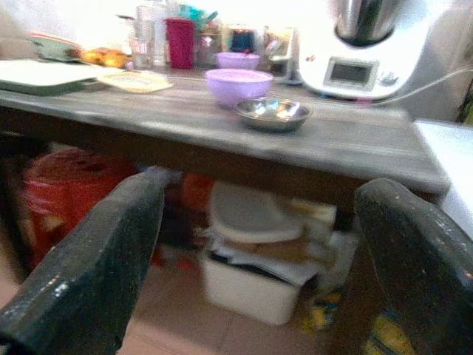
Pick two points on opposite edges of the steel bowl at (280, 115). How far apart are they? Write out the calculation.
Physical span ≈ 11.8 cm
Edge pixels: (237, 112), (308, 117)
Apparent span = √((308 − 237)² + (117 − 112)²) = 71 px
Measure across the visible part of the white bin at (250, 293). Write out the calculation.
Physical span ≈ 28.9 cm
Edge pixels: (204, 278), (293, 308)
Apparent span = √((293 − 204)² + (308 − 278)²) = 94 px
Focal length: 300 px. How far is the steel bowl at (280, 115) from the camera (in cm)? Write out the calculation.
Depth = focal length × physical span ÷ apparent span = 300 × 11.8 ÷ 71 = 49.9 cm
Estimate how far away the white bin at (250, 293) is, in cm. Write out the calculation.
Depth = focal length × physical span ÷ apparent span = 300 × 28.9 ÷ 94 = 92.2 cm
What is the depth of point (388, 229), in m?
0.082
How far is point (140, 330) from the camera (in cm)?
92.1
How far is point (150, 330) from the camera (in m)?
0.922
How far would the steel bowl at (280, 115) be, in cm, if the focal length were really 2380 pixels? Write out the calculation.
Depth = focal length × physical span ÷ apparent span = 2380 × 11.8 ÷ 71 = 395.5 cm
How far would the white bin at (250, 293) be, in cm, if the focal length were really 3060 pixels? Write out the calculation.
Depth = focal length × physical span ÷ apparent span = 3060 × 28.9 ÷ 94 = 940.8 cm
